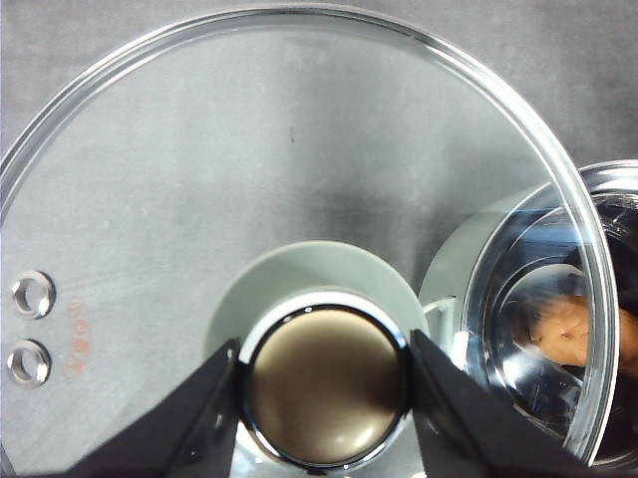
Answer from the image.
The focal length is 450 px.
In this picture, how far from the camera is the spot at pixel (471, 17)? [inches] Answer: Roughly 18.6 in
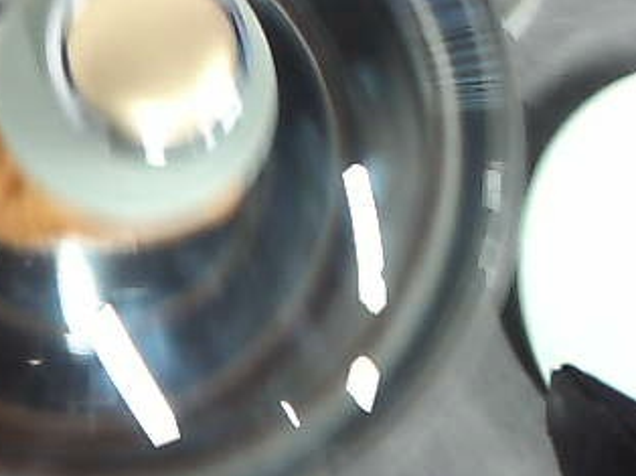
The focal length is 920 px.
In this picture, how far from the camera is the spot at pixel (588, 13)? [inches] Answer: Roughly 18.4 in
